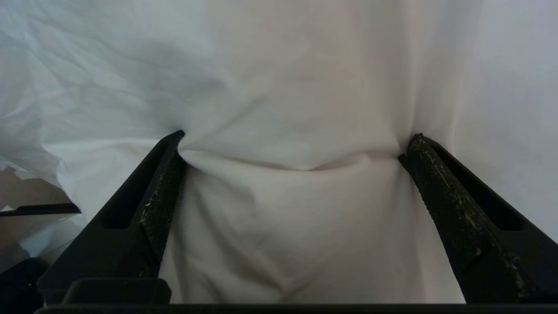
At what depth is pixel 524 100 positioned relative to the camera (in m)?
0.11

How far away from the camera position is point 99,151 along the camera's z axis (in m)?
0.12

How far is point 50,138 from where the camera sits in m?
0.13

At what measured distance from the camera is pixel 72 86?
118 mm

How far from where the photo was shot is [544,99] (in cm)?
11.3

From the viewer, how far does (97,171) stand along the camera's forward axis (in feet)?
0.41

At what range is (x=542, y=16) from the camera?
0.369 feet

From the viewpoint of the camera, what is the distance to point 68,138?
0.13 meters

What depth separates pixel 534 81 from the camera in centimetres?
11.3
